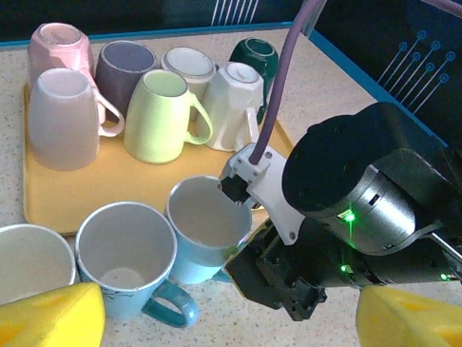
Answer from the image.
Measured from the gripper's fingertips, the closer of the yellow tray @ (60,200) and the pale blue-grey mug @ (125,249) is the pale blue-grey mug.
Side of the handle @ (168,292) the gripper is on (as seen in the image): right
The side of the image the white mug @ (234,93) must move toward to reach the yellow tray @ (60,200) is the left.
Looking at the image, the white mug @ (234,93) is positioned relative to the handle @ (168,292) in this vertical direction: up.
